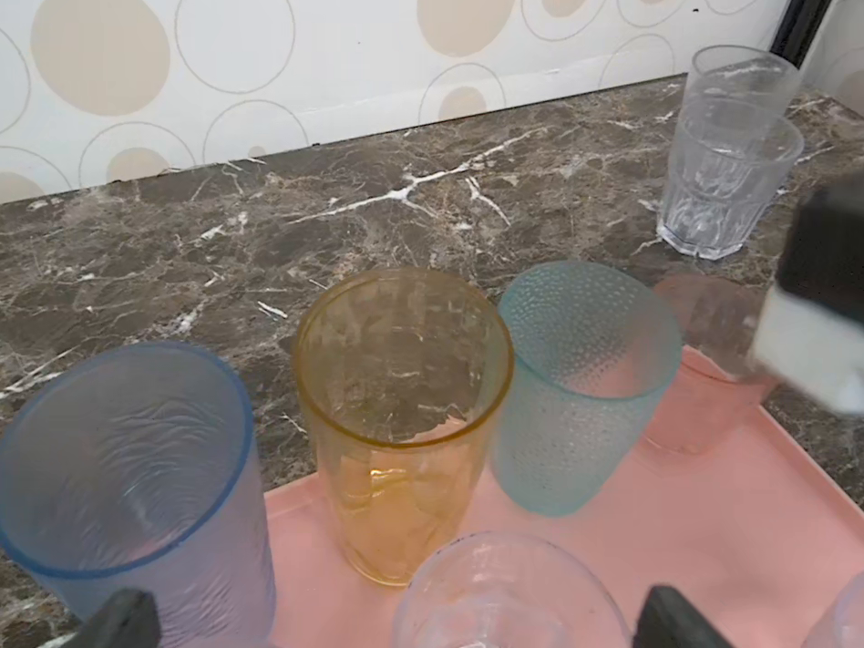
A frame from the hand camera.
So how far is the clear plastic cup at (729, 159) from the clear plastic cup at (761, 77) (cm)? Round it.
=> roughly 15 cm
